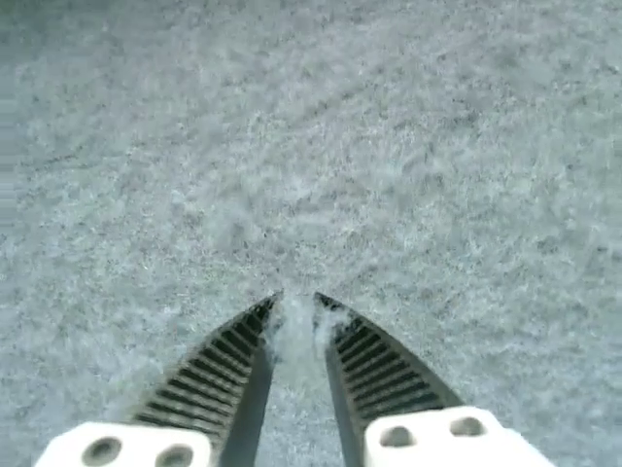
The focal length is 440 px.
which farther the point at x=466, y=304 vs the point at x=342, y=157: point at x=342, y=157
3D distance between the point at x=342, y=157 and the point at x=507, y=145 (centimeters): 8.6
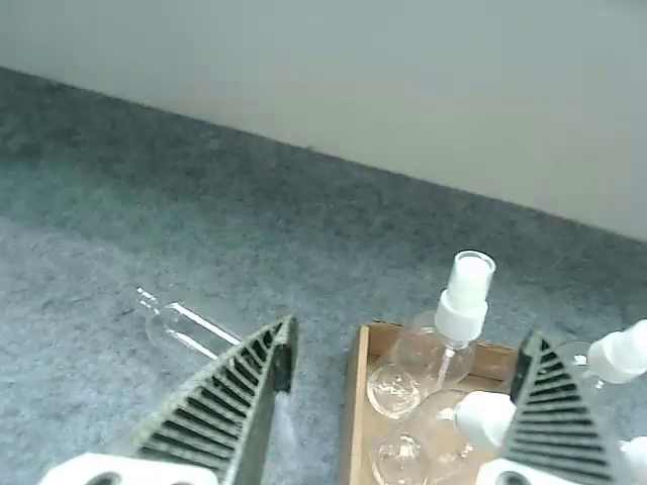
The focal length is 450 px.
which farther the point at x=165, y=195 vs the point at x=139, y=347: point at x=165, y=195
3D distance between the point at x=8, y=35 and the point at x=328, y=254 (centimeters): 34.2
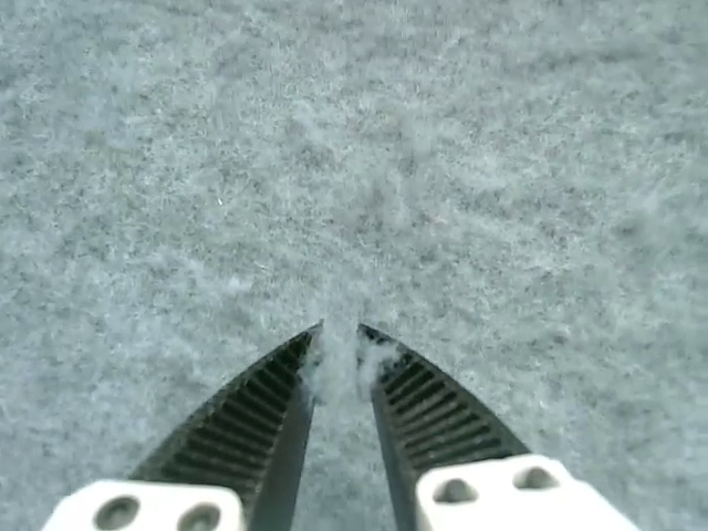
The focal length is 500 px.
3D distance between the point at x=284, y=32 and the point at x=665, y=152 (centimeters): 14.3
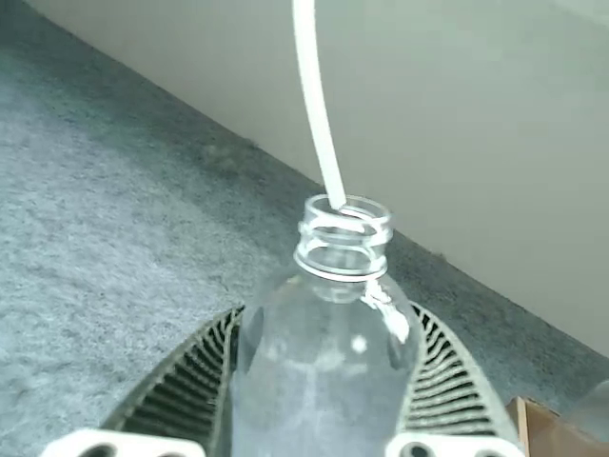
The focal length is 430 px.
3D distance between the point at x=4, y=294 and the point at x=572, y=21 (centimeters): 42.9
